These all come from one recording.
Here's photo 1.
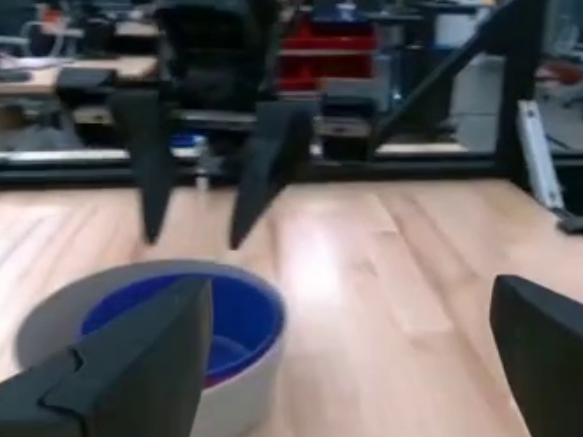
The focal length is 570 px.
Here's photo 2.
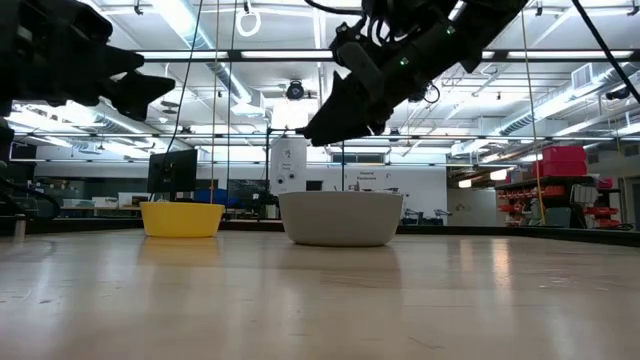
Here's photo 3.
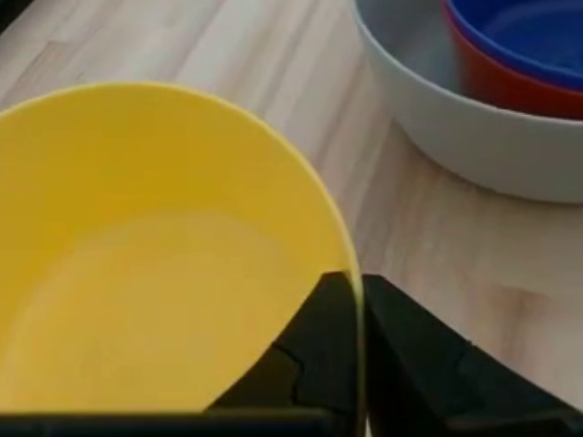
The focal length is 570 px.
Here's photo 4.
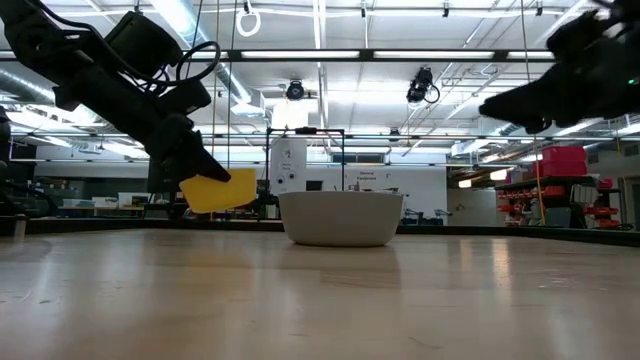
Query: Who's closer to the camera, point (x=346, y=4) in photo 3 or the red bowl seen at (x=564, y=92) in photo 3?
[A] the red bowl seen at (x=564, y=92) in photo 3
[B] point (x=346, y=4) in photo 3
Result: [A]
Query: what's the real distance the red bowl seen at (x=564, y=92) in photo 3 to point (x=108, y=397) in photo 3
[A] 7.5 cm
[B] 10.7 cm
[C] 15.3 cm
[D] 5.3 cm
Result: [C]
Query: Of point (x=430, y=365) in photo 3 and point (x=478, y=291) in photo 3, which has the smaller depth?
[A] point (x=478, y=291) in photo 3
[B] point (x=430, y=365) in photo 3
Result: [B]
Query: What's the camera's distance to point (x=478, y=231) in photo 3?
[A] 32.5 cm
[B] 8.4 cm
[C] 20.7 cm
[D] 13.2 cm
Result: [C]
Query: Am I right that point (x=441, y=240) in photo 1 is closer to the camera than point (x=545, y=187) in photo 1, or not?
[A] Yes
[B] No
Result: [A]
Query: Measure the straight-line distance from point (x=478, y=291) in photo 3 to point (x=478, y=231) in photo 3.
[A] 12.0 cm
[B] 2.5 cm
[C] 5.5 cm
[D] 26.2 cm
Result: [B]
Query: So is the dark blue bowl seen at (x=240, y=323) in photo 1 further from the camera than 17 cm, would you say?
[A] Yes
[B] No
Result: [A]
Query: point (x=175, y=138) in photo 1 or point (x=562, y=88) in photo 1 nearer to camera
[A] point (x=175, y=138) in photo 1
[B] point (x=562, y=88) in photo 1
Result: [A]
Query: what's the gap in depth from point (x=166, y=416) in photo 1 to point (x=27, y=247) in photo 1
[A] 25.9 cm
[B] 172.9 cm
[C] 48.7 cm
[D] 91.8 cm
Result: [C]
